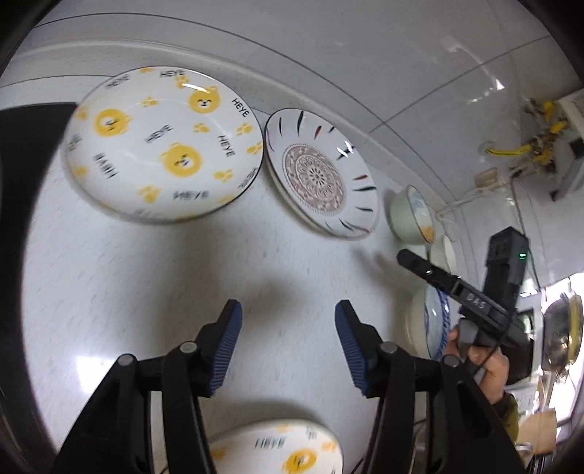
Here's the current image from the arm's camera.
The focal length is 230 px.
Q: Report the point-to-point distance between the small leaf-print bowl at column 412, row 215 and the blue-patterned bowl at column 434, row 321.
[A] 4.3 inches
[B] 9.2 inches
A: [B]
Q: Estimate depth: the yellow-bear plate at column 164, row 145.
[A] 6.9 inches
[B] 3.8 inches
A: [A]
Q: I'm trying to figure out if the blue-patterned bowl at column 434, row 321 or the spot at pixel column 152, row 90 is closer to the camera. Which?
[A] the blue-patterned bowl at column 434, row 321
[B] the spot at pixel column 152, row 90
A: [B]
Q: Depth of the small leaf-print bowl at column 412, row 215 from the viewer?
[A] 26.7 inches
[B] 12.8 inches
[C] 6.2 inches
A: [B]
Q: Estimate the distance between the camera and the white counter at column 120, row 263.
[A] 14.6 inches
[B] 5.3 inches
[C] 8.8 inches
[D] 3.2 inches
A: [B]
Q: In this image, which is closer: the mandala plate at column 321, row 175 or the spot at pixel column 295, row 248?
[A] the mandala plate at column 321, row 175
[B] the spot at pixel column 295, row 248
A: [B]
